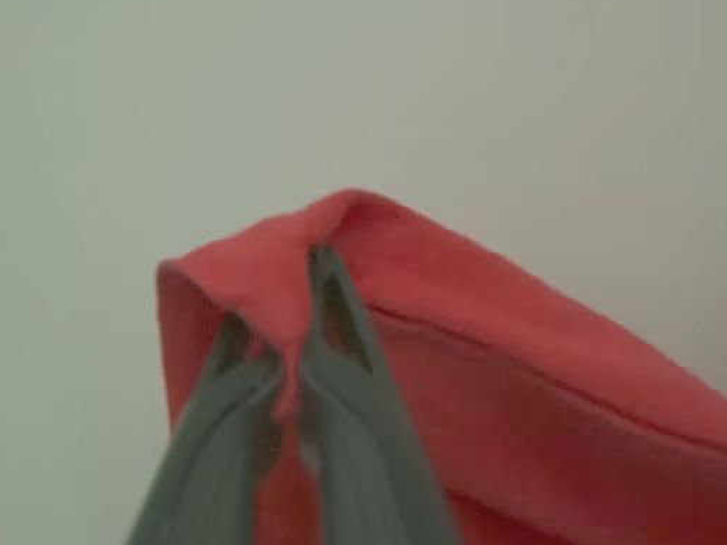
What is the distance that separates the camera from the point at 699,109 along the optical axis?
30.0 cm

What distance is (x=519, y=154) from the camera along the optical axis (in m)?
0.270

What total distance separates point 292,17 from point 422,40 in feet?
0.160

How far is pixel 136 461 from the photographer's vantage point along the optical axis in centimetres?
22.7

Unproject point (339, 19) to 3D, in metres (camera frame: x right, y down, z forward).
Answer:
(-0.008, -0.087, 0.235)

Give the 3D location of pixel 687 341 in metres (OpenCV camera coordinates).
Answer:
(0.138, 0.029, 0.313)

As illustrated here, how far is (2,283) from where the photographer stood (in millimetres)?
204

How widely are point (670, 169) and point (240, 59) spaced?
0.184 metres

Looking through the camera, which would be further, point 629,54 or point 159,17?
point 629,54

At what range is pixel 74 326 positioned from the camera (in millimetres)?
214

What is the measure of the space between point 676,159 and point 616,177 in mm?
31

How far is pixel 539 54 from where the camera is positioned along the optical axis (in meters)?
0.268

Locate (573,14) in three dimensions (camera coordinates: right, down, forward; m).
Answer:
(0.080, -0.099, 0.271)

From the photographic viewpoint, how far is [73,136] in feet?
0.679

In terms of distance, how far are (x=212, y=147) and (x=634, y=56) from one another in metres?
0.174

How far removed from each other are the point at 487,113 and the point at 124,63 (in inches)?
5.19

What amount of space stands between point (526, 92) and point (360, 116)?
0.223ft

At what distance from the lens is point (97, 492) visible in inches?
8.79

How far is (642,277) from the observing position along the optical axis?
299mm

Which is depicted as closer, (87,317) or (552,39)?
(87,317)
